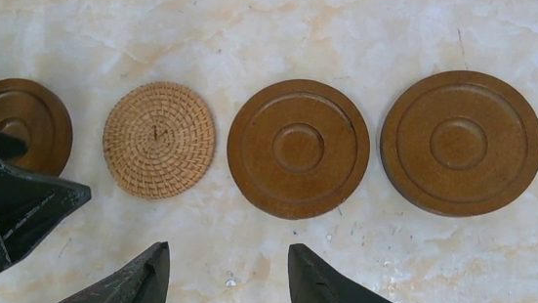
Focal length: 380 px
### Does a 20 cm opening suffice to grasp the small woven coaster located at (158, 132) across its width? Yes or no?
yes

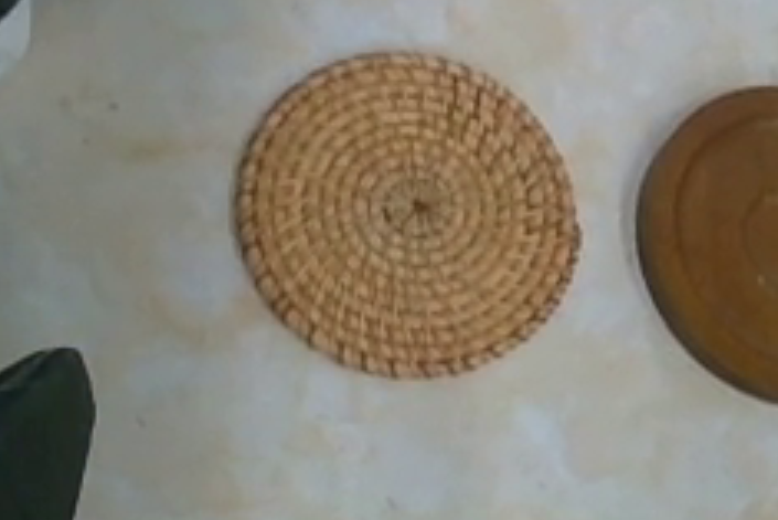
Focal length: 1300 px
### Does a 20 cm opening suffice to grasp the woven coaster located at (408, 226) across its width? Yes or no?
yes

